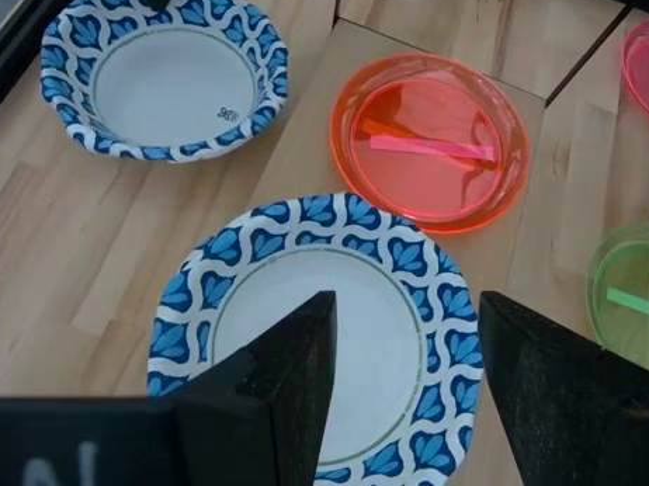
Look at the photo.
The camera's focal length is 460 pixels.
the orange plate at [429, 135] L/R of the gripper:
Right
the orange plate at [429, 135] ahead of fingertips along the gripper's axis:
11 in
